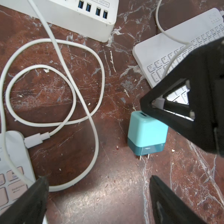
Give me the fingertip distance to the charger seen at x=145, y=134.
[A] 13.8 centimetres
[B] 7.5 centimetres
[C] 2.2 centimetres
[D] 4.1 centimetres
[B]

